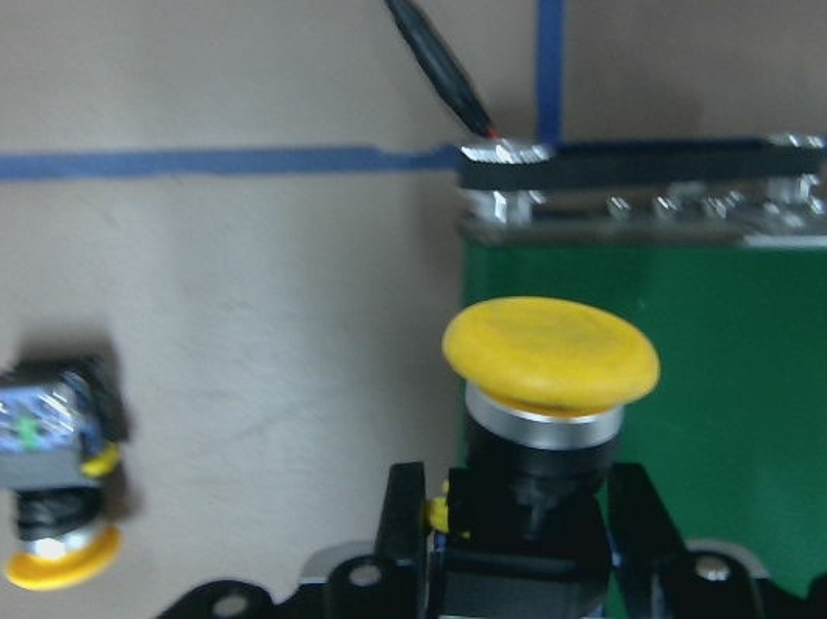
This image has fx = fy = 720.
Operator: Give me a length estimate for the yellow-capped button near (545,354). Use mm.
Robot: Roughly 39 mm
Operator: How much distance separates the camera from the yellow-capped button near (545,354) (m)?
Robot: Roughly 0.128 m
